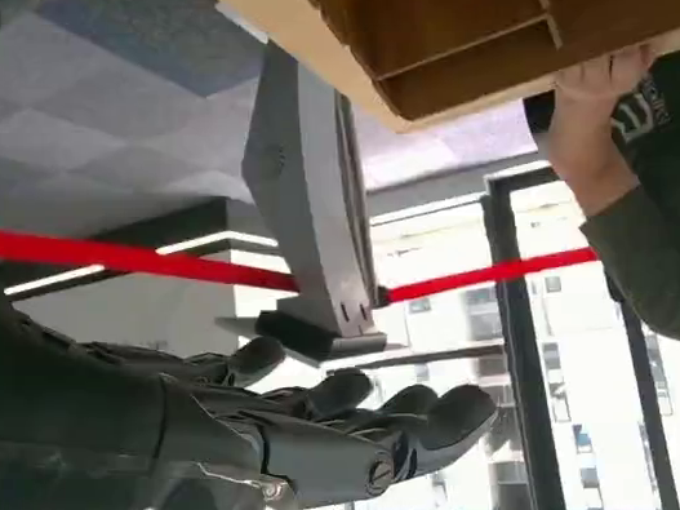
[request] How far from the camera would you say the point @ (545, 8) is?
[reply] about 0.26 metres
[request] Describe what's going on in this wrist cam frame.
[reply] A dark robotic hand reaches in from the lower left, below a grey angular object with red strips running out to either side. At the upper right, a person in dark clothing has a hand on a brown box-like item with inner dividers. Behind them are large dark-framed windows with a pale building outside.
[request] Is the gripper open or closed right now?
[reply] It's open, with the fingers extended.
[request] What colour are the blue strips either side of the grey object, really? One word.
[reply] Red
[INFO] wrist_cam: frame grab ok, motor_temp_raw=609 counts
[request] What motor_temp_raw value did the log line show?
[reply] 609 counts
